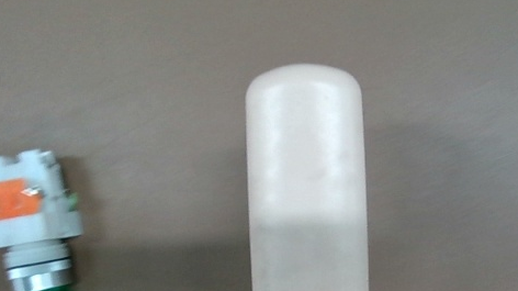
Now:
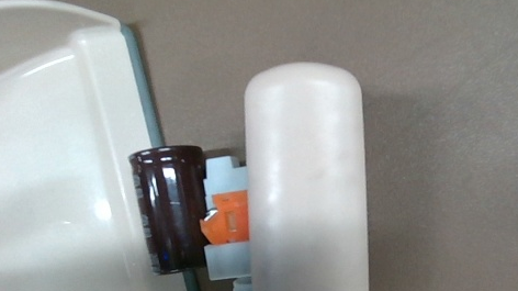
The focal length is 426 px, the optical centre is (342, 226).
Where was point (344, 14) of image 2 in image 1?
[53, 59]
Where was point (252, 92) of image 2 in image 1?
moved
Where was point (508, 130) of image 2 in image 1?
[152, 164]
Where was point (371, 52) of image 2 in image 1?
[68, 90]
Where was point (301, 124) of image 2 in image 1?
moved
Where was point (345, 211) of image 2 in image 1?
moved
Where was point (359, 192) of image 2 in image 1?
moved
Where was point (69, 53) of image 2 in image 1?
out of view
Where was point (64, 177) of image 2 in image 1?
out of view
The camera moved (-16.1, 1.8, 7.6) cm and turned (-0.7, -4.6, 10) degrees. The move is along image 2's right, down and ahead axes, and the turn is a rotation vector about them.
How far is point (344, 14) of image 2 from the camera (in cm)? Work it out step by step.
Same point in image 1: (53, 59)
Lens distortion: small
Corrected for the turn = (53, 59) rotated by (0.7, 4.6, -10) degrees = (76, 109)
Parallax in x = 76 − 344 = -268 px
Pixels from centre = 76 − 342 = -266 px
Depth = (focal length × move right − pixels from centre × move ahead) / parallax = (426 × (-16.1) − (-266) × 7.6) / (-268) = (-6858.6 − (-2021.6)) / (-268) = -4837 / (-268) = 18.0 cm
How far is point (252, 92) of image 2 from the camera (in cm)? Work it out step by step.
Same point in image 1: it moved, so can't triangulate
Depth by eye ≈ 13.4 cm
